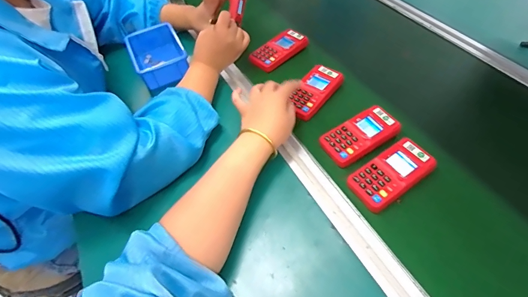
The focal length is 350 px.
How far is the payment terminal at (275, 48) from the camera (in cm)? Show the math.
Edges: (256, 66), (302, 34)
True size ≈ 11.5 cm
Apparent size = √((302 - 256)² + (66 - 34)²) = 56 px
Depth = focal length × true size / apparent size = 350 × 11.5 / 56 = 71.9 cm
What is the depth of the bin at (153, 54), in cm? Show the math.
Edges: (145, 29), (172, 86)
True size ≈ 12.8 cm
Apparent size = √((172 - 145)² + (86 - 29)²) = 63 px
Depth = focal length × true size / apparent size = 350 × 12.8 / 63 = 71.1 cm
